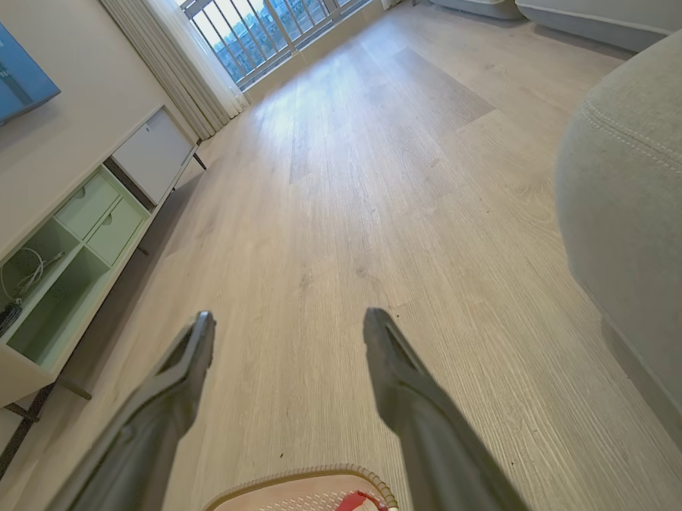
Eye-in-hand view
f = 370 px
- How far is the surface at (481, 346) to the surface at (424, 71)? I need it in m.
- ~1.5 m
- Which object lies further away from the lens, the surface at (63, 278) or the surface at (216, 187)?
- The surface at (216, 187)
- am i right that the surface at (481, 346) is further from camera than the surface at (31, 110)
Reply YES or NO.
- NO
